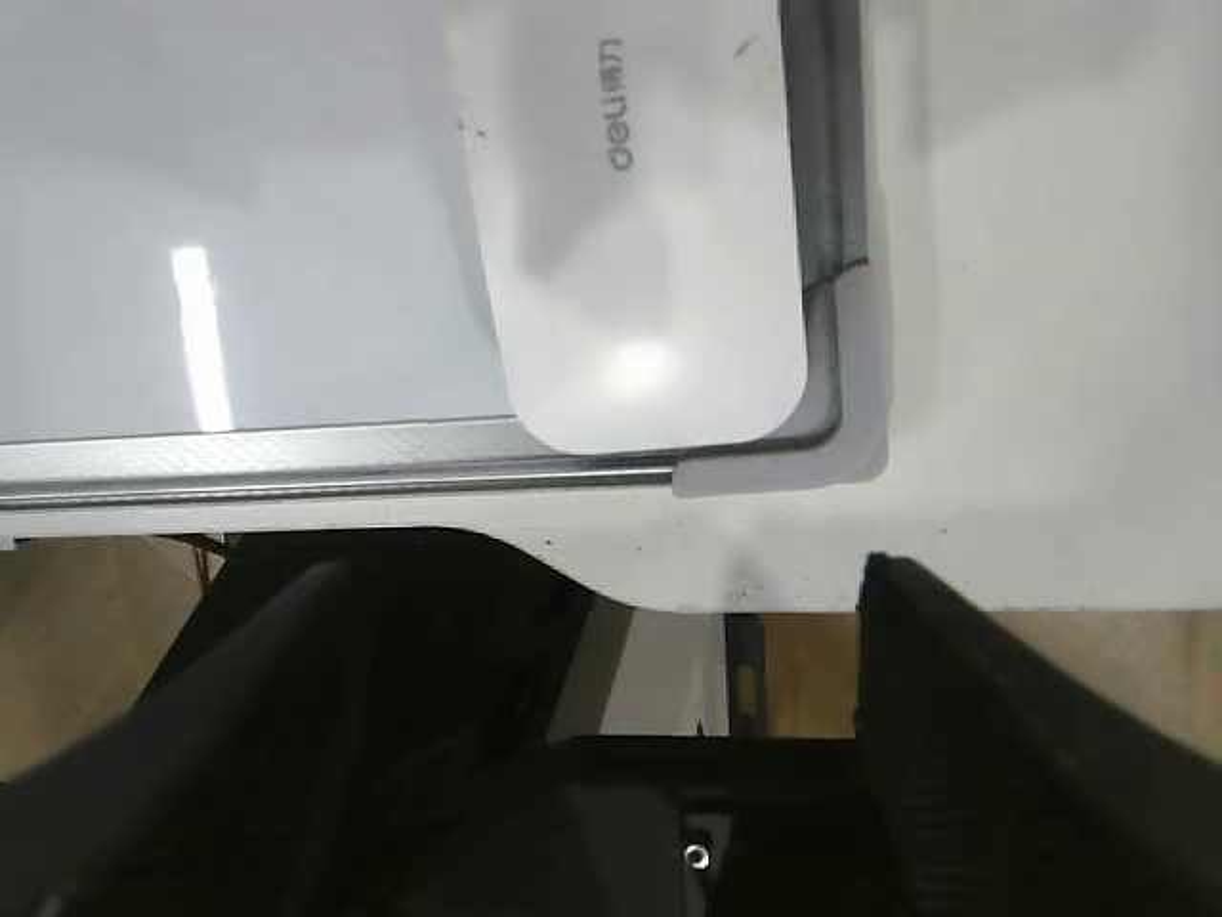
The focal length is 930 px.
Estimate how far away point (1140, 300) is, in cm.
21.0
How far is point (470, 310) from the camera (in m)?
0.223
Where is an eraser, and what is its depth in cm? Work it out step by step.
Location: (640, 213)
Endpoints: (477, 231), (795, 204)
Apparent size = sqrt((795 - 477)**2 + (231 - 204)**2) = 319 px
Real size ~ 6.2 cm
Distance = focal length * real size / apparent size = 930 * 6.2 / 319 = 18.1 cm
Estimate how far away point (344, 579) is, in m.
0.111
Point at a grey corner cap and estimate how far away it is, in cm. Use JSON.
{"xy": [850, 423], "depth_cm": 20.8}
